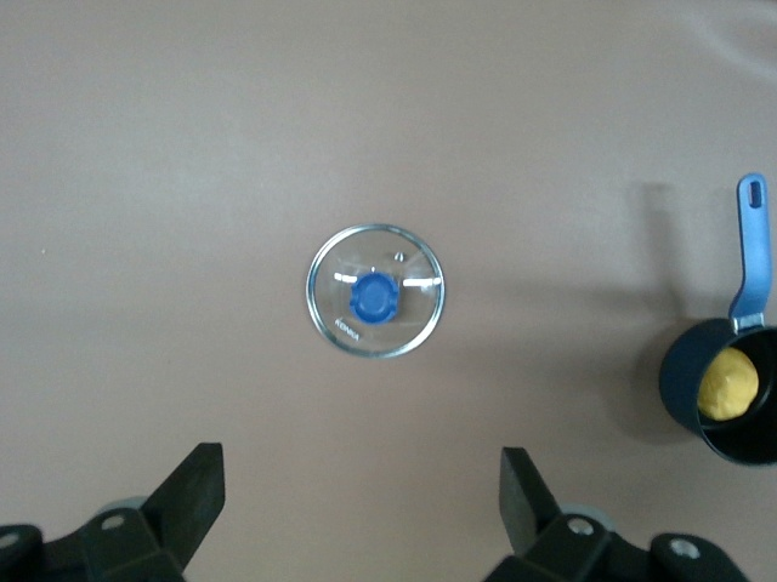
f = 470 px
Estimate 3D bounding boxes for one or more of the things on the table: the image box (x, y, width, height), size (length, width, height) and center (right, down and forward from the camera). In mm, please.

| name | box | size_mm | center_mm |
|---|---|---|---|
| glass pot lid | [307, 224, 137, 134] | [168, 166, 62] | [-16, 4, 568] |

